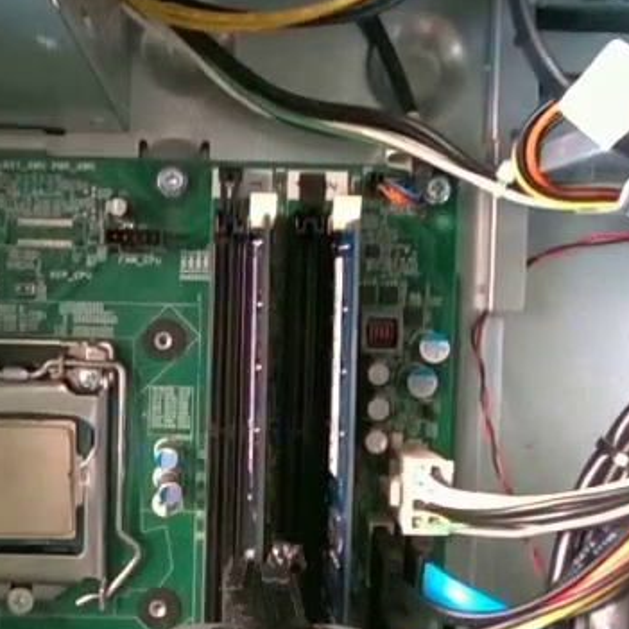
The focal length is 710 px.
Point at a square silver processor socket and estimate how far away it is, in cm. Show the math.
Position in the image: (22, 479)
Edges: (18, 418), (18, 540)
Size in the image = 540 − 418 = 122 px
Physical size ≈ 3.3 cm
Distance = focal length × physical size / size in the image = 710 × 3.3 / 122 = 19.2 cm
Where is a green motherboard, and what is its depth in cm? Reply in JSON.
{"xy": [4, 248], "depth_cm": 19.4}
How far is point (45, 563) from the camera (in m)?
0.192
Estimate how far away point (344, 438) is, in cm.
17.5
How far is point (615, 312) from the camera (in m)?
0.212
